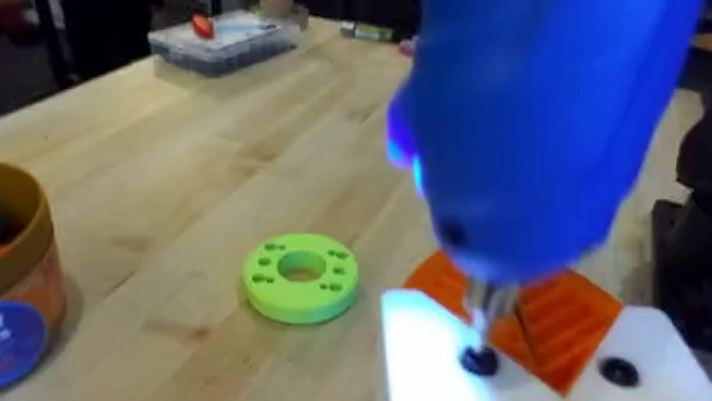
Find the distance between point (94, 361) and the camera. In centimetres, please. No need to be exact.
35 cm
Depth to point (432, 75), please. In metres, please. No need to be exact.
0.10 m
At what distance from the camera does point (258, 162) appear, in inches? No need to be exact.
23 in
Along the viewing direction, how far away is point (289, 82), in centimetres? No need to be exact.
77 cm
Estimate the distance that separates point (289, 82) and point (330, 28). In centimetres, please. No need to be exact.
27 cm
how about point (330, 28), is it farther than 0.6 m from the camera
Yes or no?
Yes
